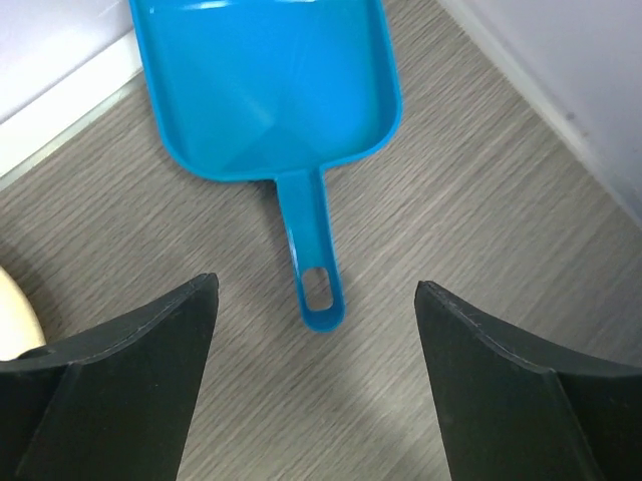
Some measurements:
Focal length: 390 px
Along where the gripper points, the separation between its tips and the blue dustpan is 113 millimetres.
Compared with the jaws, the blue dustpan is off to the left.
